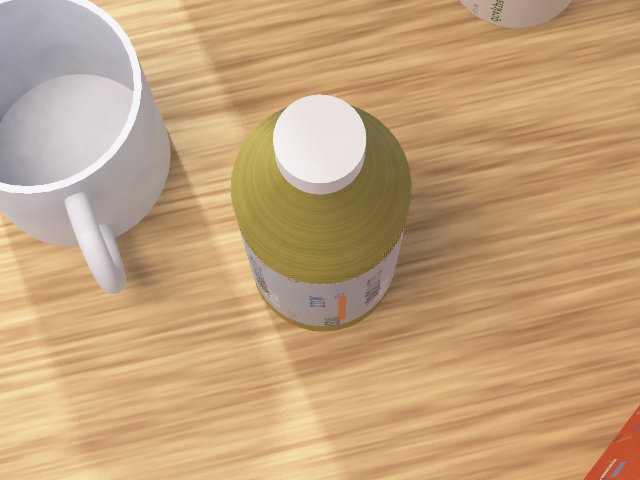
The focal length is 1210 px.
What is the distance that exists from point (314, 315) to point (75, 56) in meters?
0.167

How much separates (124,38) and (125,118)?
8.7 centimetres

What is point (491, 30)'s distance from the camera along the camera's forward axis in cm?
58.7

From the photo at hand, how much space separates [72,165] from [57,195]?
0.088 meters

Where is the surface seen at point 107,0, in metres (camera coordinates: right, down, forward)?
(-0.104, -0.118, 0.593)

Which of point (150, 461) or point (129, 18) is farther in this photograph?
point (129, 18)

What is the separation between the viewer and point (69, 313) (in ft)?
1.824

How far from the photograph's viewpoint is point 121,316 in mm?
555

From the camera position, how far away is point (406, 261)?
0.560 m

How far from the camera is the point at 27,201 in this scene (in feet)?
1.602

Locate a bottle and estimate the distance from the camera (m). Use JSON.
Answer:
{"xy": [321, 211], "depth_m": 0.410}

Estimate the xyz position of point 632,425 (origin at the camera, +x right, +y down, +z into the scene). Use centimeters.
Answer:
(13.4, 8.0, 51.9)

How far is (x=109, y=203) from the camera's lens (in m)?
0.519

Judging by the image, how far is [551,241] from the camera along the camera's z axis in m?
0.562

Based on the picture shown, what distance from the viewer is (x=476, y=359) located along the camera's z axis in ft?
1.801

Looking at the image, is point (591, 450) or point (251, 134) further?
point (591, 450)

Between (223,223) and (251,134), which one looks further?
(223,223)

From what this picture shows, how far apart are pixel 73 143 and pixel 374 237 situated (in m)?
0.203
